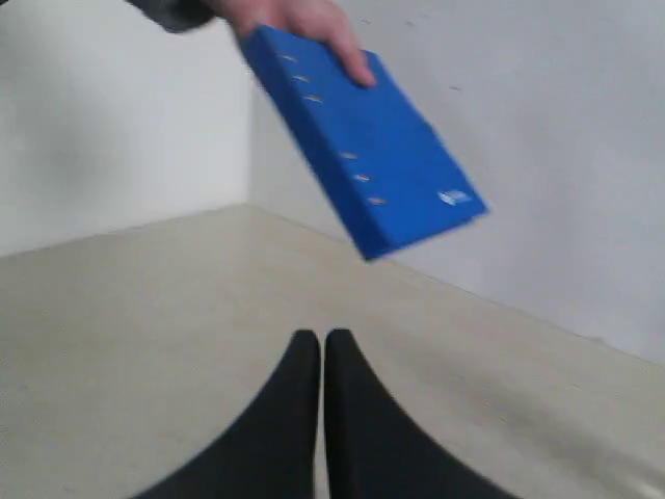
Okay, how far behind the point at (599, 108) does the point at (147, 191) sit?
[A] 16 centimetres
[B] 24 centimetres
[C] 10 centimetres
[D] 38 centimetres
D
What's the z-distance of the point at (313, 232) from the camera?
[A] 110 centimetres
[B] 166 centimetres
A
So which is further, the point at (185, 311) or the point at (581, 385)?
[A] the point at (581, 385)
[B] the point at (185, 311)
B
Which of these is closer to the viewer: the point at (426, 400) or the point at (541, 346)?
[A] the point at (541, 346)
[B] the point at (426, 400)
B
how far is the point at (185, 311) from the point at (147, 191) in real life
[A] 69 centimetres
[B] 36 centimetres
B
